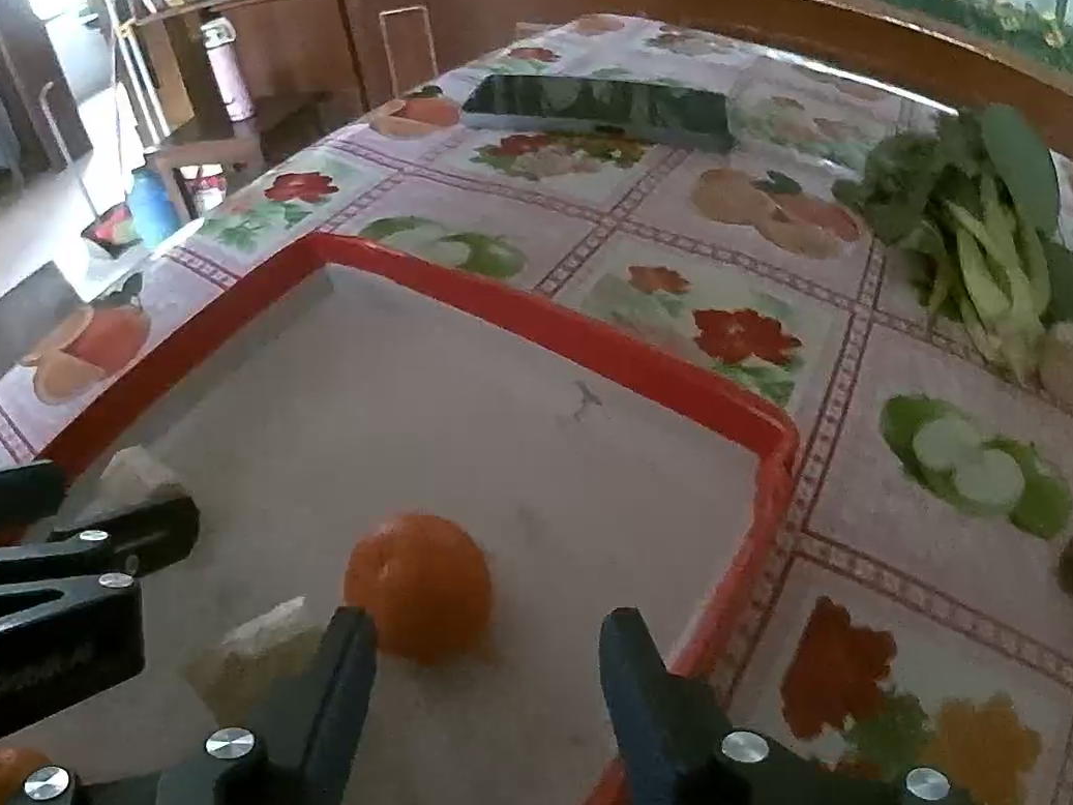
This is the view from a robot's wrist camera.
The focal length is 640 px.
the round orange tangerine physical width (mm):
37
